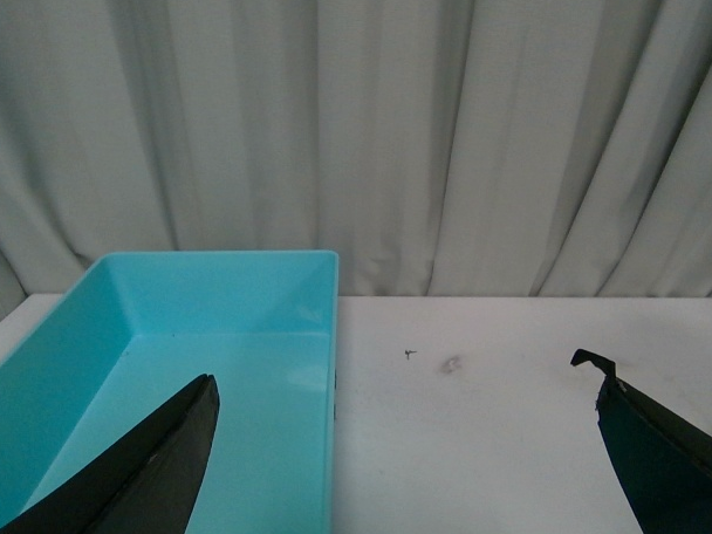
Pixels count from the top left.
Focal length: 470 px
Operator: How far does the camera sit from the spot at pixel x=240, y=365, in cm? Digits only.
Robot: 47.5
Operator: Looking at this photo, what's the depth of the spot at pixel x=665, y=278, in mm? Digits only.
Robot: 579
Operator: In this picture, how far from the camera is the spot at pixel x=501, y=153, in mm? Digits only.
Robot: 469
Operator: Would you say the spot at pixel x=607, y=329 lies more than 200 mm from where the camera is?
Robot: yes
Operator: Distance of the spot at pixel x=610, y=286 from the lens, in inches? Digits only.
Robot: 23.1
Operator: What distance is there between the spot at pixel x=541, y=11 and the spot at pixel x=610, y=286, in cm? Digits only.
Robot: 34.8
